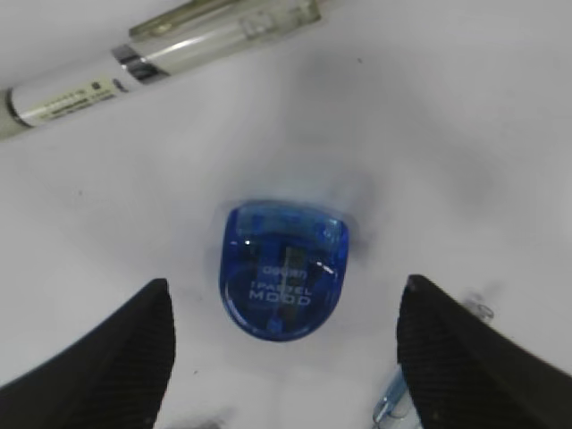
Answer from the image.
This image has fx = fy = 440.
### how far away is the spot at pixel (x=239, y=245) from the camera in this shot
About 122mm.

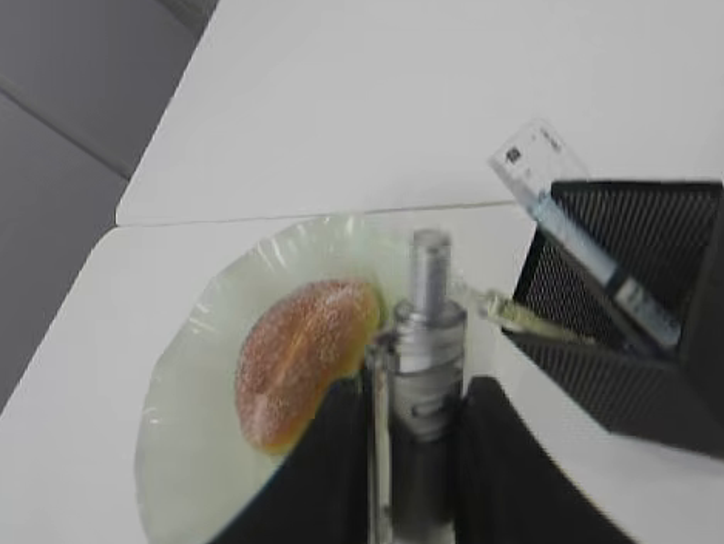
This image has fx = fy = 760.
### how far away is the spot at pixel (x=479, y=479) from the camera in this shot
About 90mm.

